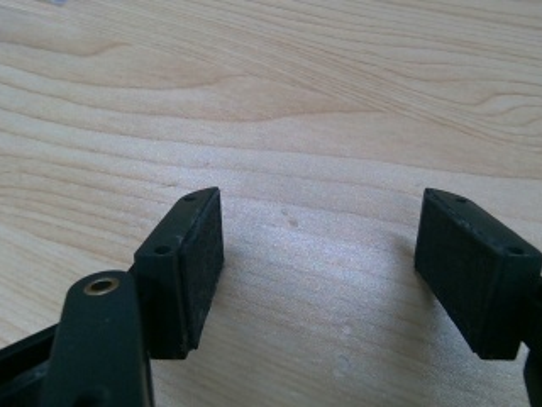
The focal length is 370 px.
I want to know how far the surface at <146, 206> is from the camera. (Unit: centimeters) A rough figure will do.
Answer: 12 cm
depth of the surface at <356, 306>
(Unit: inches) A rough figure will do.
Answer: 4 in
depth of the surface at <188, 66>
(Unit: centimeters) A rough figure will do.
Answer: 15 cm
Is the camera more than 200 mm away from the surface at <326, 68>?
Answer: No
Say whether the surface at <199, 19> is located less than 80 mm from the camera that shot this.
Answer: No
